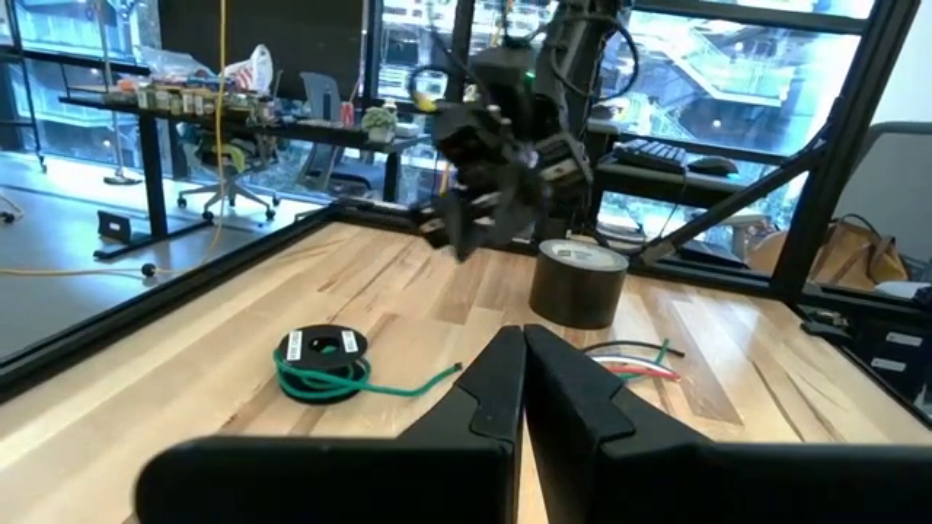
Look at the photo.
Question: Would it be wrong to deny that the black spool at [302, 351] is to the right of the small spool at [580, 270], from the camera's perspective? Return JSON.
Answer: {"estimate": "no"}

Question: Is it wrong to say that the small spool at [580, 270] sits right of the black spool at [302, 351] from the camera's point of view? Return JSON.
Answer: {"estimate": "no"}

